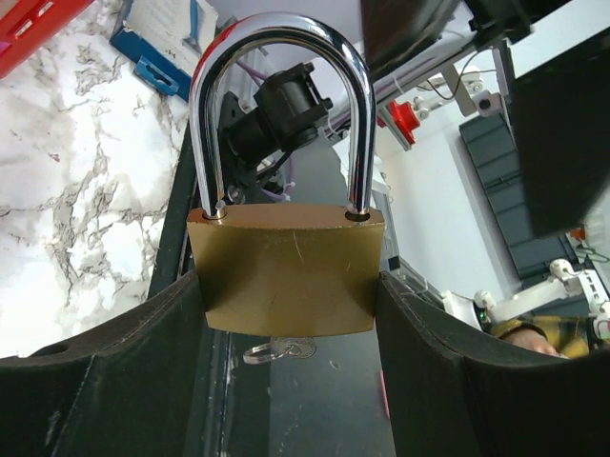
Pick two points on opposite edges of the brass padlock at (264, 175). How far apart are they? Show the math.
Real size ~ 5.5 cm
Endpoints: (197, 175), (371, 175)
Size in pixels = 371 - 197 = 174 px
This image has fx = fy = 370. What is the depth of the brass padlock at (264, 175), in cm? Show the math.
Depth = focal length * real size / size in pixels = 370 * 5.5 / 174 = 11.7 cm
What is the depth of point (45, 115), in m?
0.316
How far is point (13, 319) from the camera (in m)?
0.245
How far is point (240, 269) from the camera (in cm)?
13.0
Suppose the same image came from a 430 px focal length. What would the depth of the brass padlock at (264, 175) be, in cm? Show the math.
Depth = focal length * real size / size in pixels = 430 * 5.5 / 174 = 13.6 cm
